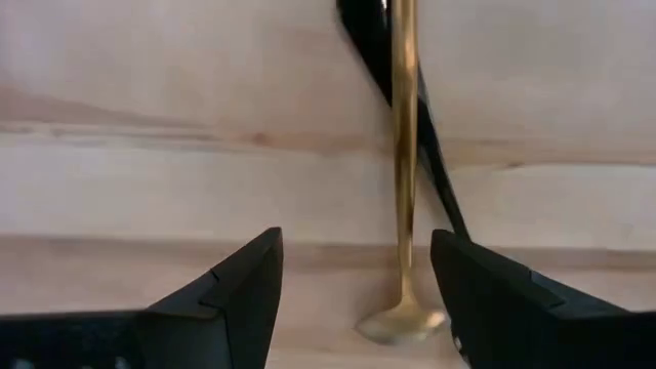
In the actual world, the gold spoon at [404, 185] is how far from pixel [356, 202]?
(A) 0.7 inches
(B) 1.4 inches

A

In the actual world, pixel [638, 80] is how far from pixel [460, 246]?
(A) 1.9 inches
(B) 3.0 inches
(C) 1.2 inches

B

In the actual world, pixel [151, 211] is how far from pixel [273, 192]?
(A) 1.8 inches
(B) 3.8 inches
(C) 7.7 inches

A

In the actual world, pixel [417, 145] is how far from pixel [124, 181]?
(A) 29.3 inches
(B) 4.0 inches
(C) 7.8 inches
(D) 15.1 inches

B

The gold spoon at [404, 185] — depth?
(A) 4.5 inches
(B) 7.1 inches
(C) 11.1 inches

A

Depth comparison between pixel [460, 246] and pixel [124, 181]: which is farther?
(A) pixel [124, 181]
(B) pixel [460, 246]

A

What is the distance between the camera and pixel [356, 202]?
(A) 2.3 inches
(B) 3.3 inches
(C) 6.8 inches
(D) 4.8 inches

D

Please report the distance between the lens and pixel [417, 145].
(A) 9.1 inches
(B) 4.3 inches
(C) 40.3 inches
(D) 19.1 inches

B

